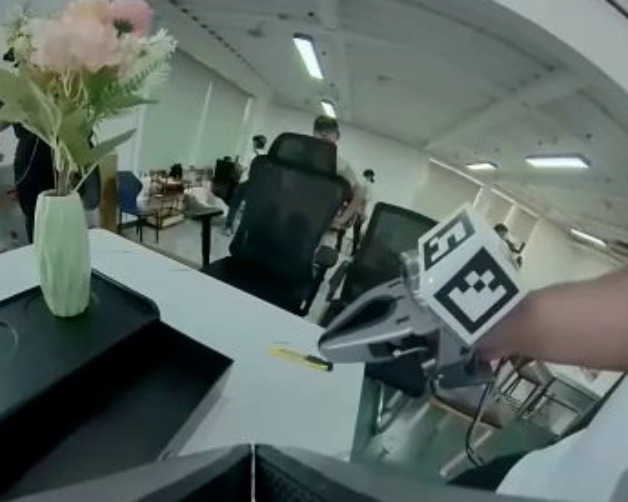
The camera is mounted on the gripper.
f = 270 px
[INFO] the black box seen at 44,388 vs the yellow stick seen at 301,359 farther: yellow stick
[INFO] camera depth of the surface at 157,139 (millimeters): 3468
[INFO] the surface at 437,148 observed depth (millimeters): 5133
